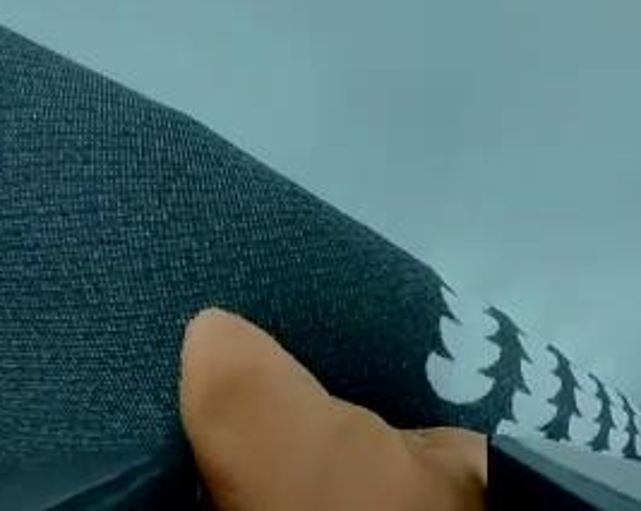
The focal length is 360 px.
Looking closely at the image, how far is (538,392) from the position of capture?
19.1 cm

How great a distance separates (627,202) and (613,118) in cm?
5.6

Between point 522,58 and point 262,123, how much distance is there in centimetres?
12.1

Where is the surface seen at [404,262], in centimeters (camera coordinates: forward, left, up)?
(17.1, -4.0, -0.3)

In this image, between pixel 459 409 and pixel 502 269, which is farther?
pixel 502 269

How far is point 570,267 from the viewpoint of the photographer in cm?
19.9

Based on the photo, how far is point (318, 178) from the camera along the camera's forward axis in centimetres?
17.4

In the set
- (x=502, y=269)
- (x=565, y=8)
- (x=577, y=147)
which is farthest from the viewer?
(x=502, y=269)

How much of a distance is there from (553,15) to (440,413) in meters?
0.192

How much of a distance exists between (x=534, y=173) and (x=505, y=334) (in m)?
0.092

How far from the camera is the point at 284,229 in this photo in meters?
0.145

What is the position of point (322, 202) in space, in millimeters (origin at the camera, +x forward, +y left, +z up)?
(162, -1, 24)

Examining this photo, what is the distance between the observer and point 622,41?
0.408 feet

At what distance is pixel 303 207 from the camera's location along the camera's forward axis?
0.153m

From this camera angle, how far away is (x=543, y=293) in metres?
0.211

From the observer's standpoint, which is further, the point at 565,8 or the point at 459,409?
the point at 459,409

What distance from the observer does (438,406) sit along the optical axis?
0.161 metres

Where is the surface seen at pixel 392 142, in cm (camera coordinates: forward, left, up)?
(16.3, -3.3, 5.3)

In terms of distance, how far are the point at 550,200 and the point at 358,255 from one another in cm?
11.4

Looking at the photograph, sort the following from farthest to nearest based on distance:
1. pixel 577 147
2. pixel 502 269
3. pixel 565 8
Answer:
pixel 502 269
pixel 577 147
pixel 565 8

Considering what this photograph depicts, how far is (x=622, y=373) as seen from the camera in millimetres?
264

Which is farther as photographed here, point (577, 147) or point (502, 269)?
point (502, 269)

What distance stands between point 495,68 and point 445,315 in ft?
0.391
